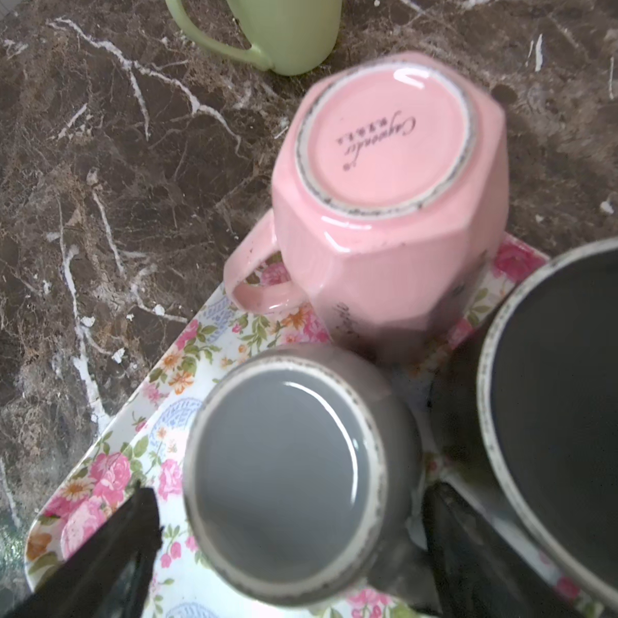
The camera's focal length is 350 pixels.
Taking image rows numbered from the bottom, is the row of the green mug at x=291, y=29 minus the row of the pink mug at x=383, y=222 positive or negative?

Positive.

In a depth map from this camera where larger values mean farther, would the green mug at x=291, y=29 have a smaller value than the pink mug at x=383, y=222?

No.

If a horizontal line swept up the image from its bottom edge, which would it touch first, the green mug at x=291, y=29 or the pink mug at x=383, y=222?

The pink mug.

Would the floral tray at x=140, y=449 be cut away before the middle if you cropped the photo bit by bit from its right side?

No.

Under the rule 'ignore the pink mug at x=383, y=222 unless it is the nearer of it and the green mug at x=291, y=29 to the lens', is the pink mug at x=383, y=222 ignored?

No.

